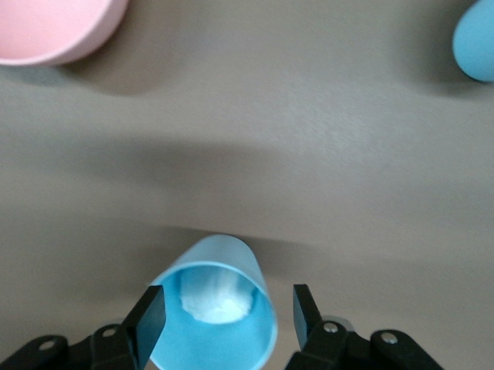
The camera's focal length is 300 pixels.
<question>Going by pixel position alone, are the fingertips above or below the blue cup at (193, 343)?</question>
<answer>above</answer>
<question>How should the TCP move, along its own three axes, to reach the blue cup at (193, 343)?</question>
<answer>left: 0.024 m, down: 0.044 m, forward: 0.021 m</answer>
